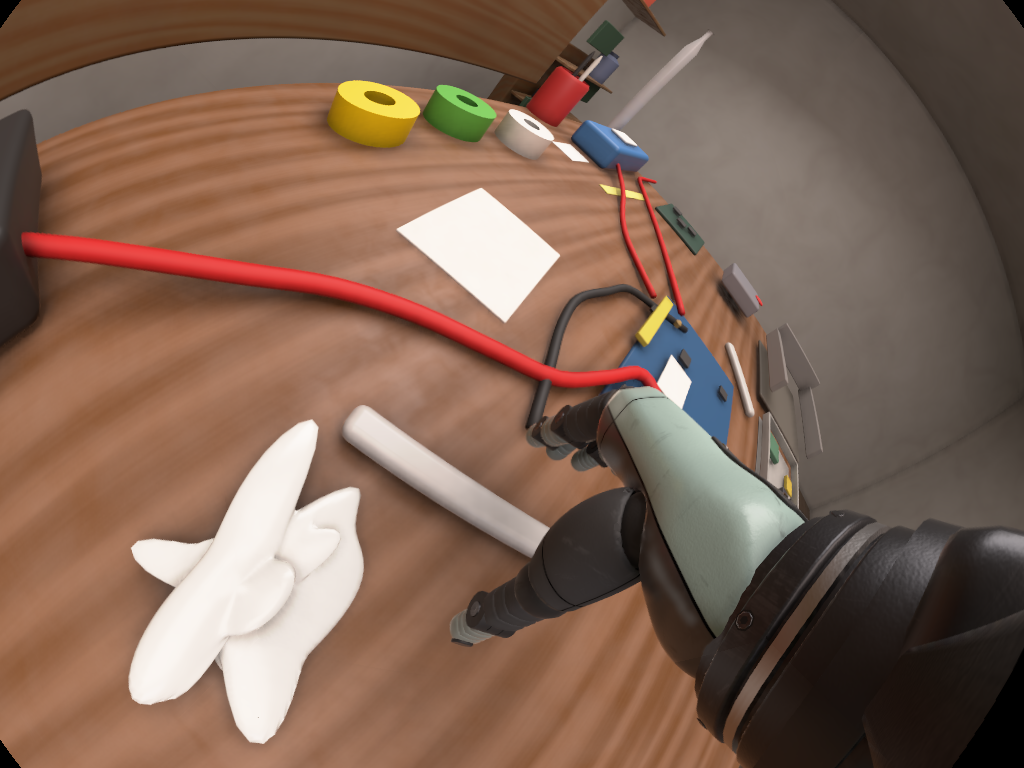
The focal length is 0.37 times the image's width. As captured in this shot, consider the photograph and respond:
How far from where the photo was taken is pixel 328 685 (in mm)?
141

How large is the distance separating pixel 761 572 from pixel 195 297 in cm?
31.5

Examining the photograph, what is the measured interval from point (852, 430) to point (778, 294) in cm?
146.9

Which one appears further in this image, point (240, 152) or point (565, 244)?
point (565, 244)

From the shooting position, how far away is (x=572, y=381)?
0.343 m

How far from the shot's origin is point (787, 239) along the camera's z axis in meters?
2.142

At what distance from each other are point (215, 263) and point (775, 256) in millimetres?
3155

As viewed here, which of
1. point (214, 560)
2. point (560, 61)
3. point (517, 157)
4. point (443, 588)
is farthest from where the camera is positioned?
point (560, 61)

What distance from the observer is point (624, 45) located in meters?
2.016

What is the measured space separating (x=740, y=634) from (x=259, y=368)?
0.856 feet

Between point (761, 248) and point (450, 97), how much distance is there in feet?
9.137

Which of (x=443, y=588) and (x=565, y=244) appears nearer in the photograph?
(x=443, y=588)

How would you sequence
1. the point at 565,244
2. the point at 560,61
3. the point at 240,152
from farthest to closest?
1. the point at 560,61
2. the point at 565,244
3. the point at 240,152

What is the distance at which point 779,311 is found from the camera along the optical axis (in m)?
2.426

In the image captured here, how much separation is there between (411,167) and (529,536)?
417 millimetres

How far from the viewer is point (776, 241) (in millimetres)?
2202

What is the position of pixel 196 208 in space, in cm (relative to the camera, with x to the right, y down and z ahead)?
(-26.4, -14.7, 21.1)

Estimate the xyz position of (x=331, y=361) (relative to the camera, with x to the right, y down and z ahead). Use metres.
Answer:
(-0.123, -0.015, 0.236)

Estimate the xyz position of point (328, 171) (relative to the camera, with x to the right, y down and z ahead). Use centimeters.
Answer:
(-19.0, -22.0, 31.4)

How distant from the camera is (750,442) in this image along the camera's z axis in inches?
23.06

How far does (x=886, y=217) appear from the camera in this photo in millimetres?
1551

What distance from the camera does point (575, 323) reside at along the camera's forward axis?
41.9 centimetres
